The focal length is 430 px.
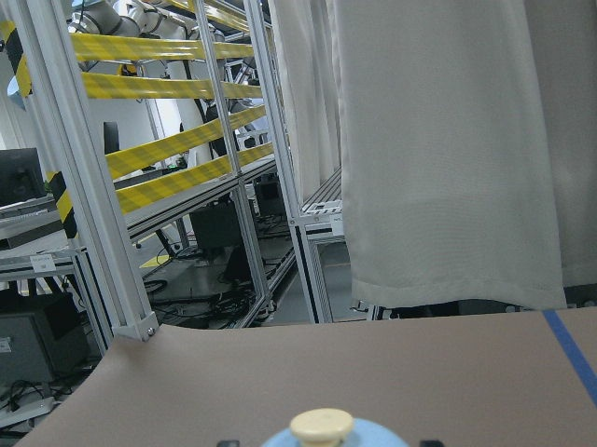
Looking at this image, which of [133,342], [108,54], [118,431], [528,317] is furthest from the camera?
[108,54]

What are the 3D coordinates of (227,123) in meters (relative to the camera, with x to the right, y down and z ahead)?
(-0.368, -0.527, 2.235)

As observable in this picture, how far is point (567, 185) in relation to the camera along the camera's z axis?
869mm

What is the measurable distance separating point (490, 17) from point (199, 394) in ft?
2.68

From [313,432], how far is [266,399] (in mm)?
178

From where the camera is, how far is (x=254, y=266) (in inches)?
95.53

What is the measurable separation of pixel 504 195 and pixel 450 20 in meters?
0.36

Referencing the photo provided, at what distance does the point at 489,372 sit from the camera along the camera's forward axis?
1.002 ft

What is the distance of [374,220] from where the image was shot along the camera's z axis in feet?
3.14

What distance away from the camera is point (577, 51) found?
0.82 m

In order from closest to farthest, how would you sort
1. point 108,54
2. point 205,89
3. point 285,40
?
point 285,40, point 108,54, point 205,89

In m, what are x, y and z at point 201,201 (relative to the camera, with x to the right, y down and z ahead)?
(-0.413, -0.102, 1.854)

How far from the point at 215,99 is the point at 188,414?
2057mm

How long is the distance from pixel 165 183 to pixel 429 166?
1116 mm

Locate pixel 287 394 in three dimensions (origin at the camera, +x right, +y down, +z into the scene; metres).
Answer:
(-0.008, 0.128, 0.328)

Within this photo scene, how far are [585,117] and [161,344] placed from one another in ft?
2.85

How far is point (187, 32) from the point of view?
83.87 inches

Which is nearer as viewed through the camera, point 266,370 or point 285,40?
point 266,370

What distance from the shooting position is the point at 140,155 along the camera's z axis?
5.169 ft

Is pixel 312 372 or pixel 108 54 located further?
pixel 108 54

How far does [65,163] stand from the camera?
1.343 feet

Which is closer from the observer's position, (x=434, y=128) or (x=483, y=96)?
(x=483, y=96)

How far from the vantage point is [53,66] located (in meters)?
0.39
